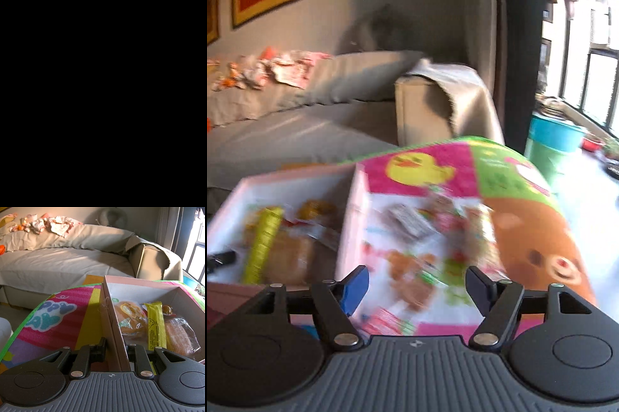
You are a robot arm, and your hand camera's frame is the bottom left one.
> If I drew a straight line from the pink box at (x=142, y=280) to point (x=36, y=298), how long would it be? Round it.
Roughly 0.78 m.
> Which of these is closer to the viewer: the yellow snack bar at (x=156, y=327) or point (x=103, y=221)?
That would be the yellow snack bar at (x=156, y=327).
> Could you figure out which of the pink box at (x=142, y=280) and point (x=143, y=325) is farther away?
The pink box at (x=142, y=280), by depth.
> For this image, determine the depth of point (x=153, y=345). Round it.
That's 0.15 m.
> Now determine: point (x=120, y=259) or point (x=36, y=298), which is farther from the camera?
Point (x=120, y=259) lies farther out.
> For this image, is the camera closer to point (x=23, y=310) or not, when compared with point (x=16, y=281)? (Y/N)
N
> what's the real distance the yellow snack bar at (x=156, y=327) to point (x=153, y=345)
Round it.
I get 0.03 m.
